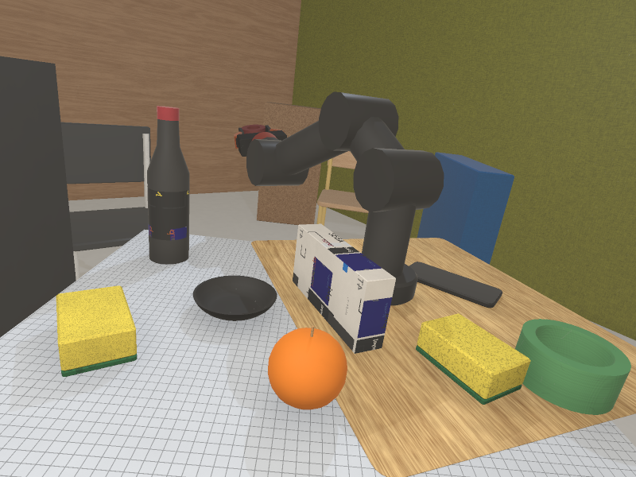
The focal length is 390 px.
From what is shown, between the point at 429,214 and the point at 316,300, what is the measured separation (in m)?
1.513

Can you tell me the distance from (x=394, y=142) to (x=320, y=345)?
330 millimetres

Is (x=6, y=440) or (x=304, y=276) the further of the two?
(x=304, y=276)

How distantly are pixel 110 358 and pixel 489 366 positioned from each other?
0.369 meters

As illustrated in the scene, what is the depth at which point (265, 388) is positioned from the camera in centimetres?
37.8

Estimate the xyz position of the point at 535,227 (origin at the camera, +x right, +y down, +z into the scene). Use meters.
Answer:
(1.418, -0.070, 2.560)

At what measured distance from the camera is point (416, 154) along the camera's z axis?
1.762 ft

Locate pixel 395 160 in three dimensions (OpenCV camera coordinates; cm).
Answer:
(9.9, -10.0, 50.4)

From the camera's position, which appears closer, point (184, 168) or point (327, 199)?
point (184, 168)

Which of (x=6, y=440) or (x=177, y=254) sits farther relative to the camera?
(x=177, y=254)

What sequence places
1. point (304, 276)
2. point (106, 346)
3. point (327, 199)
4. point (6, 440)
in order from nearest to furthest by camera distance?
1. point (6, 440)
2. point (106, 346)
3. point (304, 276)
4. point (327, 199)

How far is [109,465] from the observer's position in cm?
28.5

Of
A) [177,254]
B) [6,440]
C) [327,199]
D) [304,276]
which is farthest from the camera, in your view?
[327,199]

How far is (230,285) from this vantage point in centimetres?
53.9

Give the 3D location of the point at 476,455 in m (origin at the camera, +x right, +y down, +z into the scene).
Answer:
(0.134, 0.183, 0.331)

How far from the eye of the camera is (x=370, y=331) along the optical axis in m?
0.443

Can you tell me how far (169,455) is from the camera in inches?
11.72

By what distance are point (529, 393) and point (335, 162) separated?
2473mm

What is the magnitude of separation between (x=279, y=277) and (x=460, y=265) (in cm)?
36.2

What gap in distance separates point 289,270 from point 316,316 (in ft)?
0.460

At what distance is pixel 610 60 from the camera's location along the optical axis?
2151 millimetres

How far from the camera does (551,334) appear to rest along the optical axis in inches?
18.45

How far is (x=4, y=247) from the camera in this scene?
0.584 m
